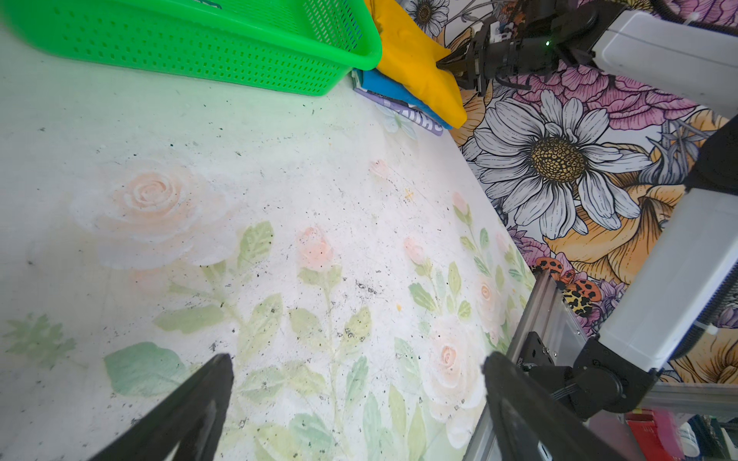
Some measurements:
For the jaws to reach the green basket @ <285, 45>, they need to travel 7 cm left, 12 cm up and 23 cm forward.
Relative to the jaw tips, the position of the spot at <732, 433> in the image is lower.
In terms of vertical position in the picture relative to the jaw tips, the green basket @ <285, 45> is further up.
